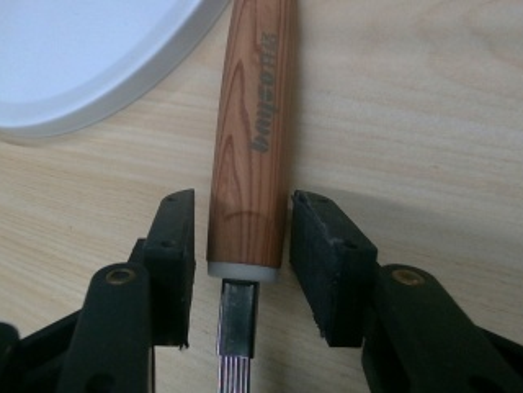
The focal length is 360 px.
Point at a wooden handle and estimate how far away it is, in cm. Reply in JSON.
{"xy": [249, 202], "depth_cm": 8.5}
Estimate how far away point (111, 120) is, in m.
0.15
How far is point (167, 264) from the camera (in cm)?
6.9
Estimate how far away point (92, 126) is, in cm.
15.6
